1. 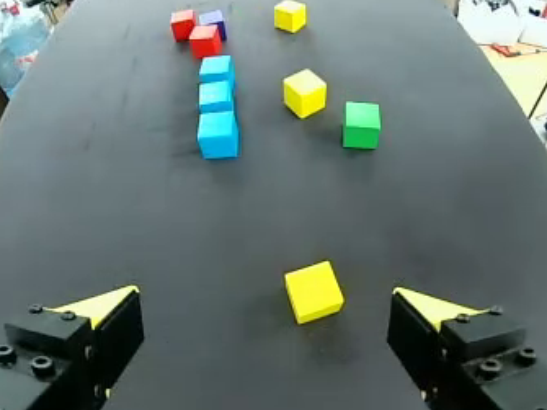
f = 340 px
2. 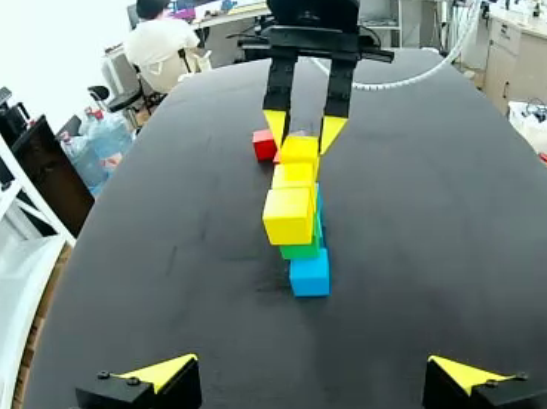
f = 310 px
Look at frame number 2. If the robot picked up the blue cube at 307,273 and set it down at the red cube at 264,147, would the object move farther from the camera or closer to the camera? farther
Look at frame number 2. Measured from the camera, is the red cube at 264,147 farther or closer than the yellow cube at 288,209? farther
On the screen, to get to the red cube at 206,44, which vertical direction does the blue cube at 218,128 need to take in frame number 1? up
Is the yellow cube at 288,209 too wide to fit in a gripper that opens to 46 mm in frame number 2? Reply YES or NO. NO
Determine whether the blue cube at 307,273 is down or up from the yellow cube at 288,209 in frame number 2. down
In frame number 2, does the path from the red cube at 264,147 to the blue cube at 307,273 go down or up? down
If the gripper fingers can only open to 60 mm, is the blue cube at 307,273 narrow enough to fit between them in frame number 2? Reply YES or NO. YES
